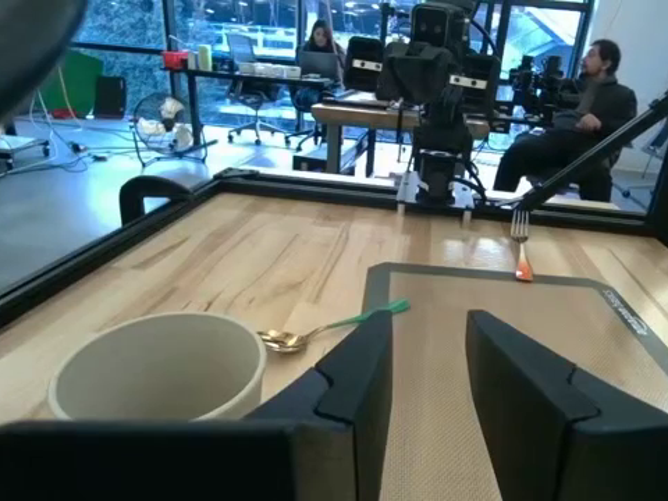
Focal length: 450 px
How far am I from the spoon located at column 281, row 341, measured at the fingertips (centimeters)?
Answer: 30.7
